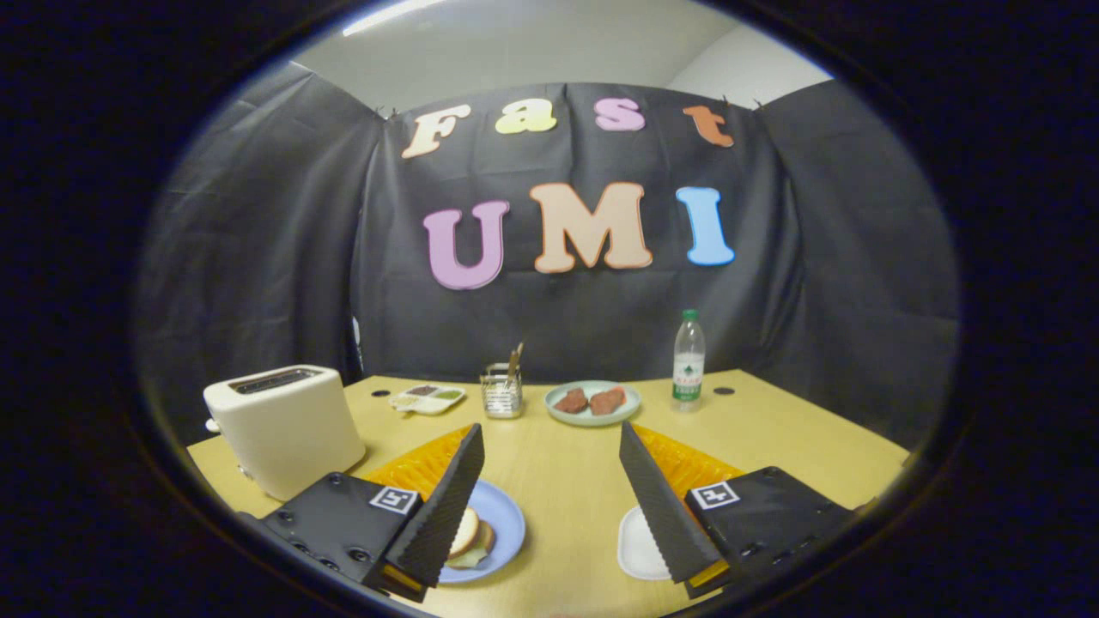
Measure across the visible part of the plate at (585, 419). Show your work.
Actual size: about 20.9 cm
Opposite edges: (545, 403), (640, 403)
Size in pixels = 640 - 545 = 95 px
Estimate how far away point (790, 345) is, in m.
0.767
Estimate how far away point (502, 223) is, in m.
0.872
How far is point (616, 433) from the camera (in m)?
0.472
